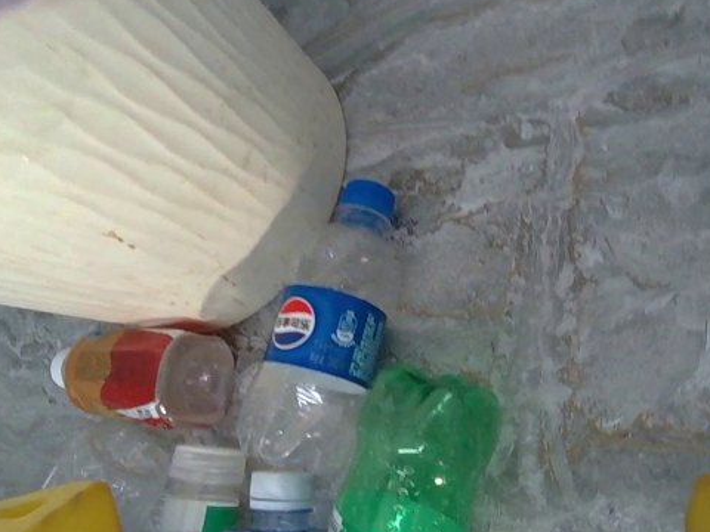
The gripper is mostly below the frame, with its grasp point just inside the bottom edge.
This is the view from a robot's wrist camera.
The gripper's vertical error to the green bottle at (404, 517), expressed in its own frame, is 11.2 cm down.
Along the gripper's pointing direction, the green bottle at (404, 517) lies ahead of the fingertips by 10.3 cm.
From the hand's current position, the Pepsi-labelled bottle at (320, 355) is to the left.
The forward offset of the Pepsi-labelled bottle at (320, 355) from the gripper's fingertips along the approach axis is 16.7 cm.
